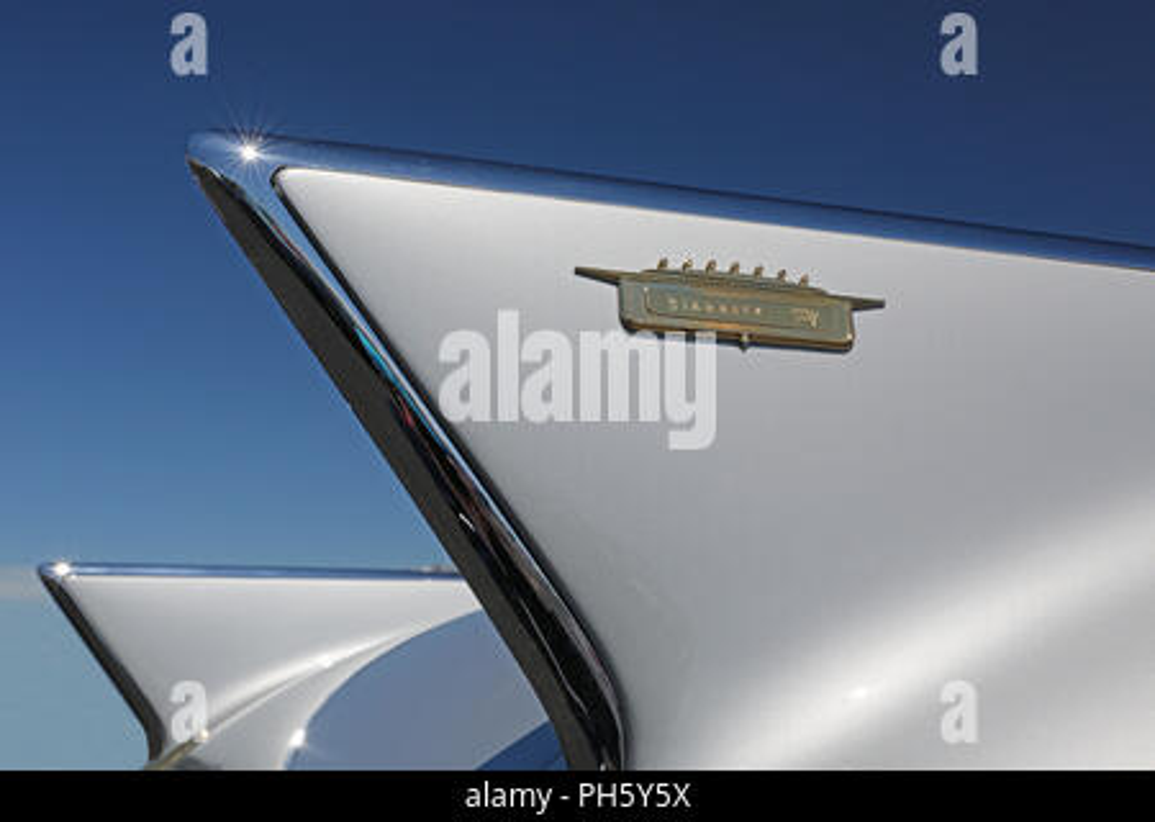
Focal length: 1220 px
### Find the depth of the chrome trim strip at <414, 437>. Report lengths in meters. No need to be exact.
0.53 m

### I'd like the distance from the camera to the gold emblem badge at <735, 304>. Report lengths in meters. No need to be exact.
0.55 m

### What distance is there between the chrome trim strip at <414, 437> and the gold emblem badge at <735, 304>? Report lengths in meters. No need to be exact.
0.16 m

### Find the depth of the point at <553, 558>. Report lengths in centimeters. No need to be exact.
52 cm

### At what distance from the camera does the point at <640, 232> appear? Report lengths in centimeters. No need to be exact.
56 cm

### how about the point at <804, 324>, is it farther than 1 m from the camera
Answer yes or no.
no

